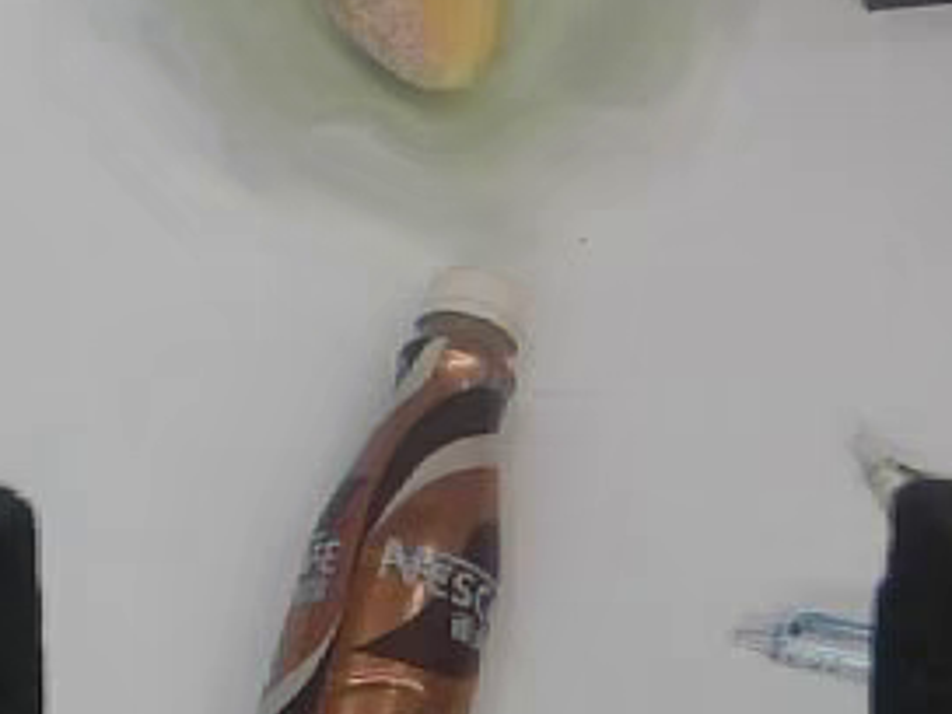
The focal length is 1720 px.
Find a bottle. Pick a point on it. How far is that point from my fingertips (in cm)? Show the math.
Where the fingertips would meet: pixel (458, 605), depth ≈ 12.0 cm
Bottle: pixel (372, 680), depth ≈ 46.3 cm
Ahead = object depth - fingertip depth = 46.3 - 12.0 = 34.3 cm
Right of the fingertips ≈ -1.7 cm
Down from the fingertips ≈ 11.0 cm
Straight-line distance = sqrt(ahead^2 + right^2 + down^2) = sqrt(34.3^2 + (-1.7)^2 + 11.0^2) = 36.1 cm
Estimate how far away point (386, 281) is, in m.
0.579
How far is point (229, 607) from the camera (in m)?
0.529
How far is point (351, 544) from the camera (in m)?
0.486
